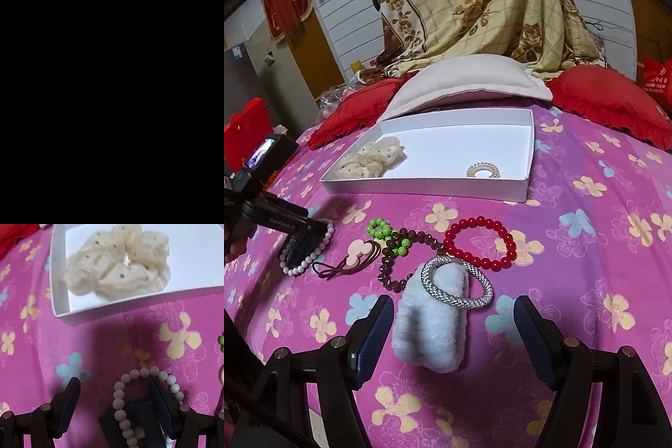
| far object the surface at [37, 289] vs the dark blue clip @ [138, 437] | The surface at [37, 289]. |
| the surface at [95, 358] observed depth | 13.6 cm. |
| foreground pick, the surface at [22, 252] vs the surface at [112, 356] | The surface at [112, 356]. |
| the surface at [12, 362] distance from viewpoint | 15.2 cm. |
